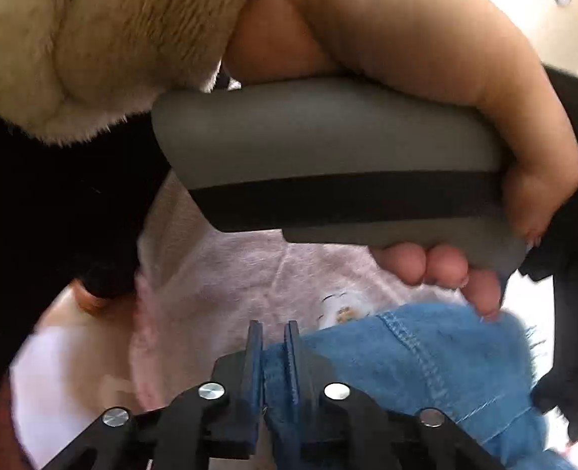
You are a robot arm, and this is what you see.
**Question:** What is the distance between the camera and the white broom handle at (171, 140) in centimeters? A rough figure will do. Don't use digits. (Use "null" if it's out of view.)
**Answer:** null

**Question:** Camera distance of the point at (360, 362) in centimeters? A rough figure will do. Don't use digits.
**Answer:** twelve centimetres

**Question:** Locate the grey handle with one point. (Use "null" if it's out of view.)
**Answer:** (326, 160)

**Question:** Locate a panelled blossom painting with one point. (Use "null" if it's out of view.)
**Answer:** null

